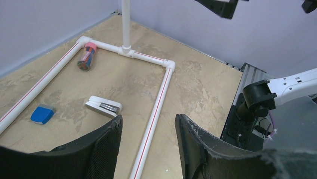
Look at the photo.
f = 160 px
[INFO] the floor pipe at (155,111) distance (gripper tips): 359 millimetres.
